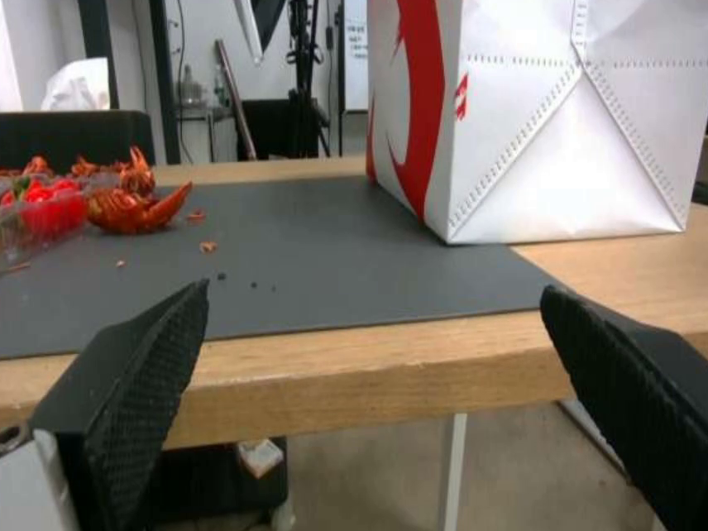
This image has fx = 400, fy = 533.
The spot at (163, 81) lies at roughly 127.7 cm from the camera.
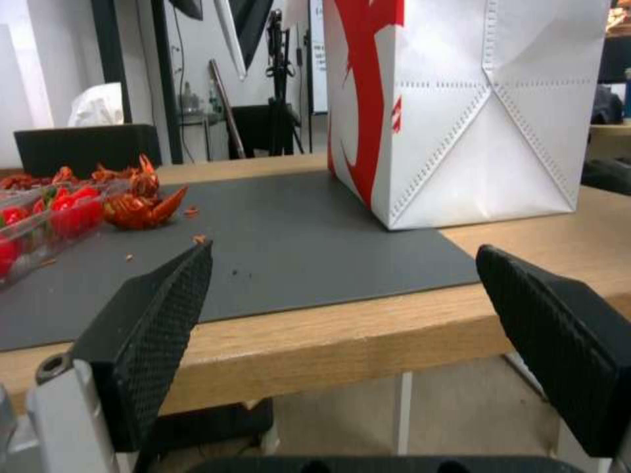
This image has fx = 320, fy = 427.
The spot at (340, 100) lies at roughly 37.2 cm from the camera.
